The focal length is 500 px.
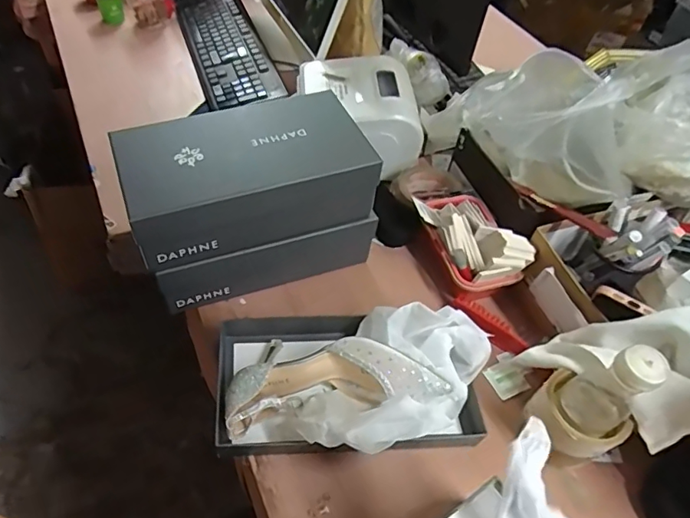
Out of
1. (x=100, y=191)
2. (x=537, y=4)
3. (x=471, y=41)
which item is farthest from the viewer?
(x=537, y=4)

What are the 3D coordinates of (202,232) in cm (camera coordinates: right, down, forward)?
(-16.7, -3.0, 56.9)

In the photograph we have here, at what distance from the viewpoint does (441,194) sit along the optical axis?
814mm

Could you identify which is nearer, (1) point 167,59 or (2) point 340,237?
(2) point 340,237

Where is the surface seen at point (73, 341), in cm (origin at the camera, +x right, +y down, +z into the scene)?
(-79.0, 23.8, 137.1)

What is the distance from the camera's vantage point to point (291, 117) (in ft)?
2.07

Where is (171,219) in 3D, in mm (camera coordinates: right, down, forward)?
(-191, -43, 531)

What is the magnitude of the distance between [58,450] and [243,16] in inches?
43.48

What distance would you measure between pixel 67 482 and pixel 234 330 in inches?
34.68

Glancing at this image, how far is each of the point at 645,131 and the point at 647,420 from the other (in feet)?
1.21

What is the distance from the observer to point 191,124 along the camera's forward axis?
60.2 centimetres

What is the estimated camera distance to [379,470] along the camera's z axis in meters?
0.56

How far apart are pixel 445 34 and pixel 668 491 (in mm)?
792

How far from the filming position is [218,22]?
1088 mm

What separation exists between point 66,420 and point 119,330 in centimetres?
30.9

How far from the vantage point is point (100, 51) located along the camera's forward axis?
106.9 centimetres

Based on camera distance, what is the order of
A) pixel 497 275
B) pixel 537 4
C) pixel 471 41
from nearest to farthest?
pixel 497 275, pixel 471 41, pixel 537 4

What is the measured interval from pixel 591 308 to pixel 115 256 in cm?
123.4

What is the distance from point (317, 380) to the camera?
591 mm

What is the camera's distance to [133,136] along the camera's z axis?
1.894 ft

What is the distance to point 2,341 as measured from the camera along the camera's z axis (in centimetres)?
131.9

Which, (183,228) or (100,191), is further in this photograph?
(100,191)

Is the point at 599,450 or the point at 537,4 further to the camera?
the point at 537,4
